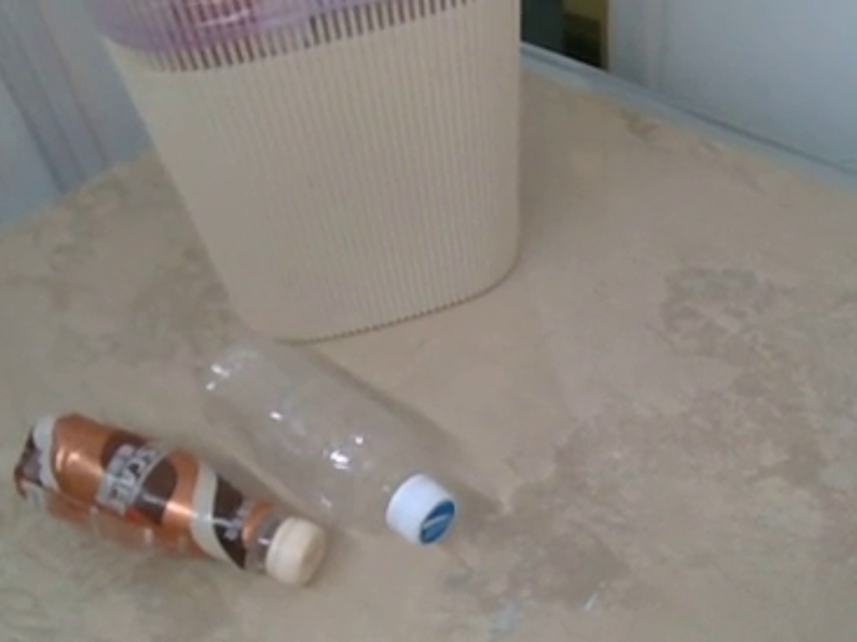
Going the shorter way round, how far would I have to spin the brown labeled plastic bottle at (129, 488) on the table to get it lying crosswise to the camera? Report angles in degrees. approx. 22 degrees
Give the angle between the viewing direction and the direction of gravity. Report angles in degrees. approx. 48 degrees
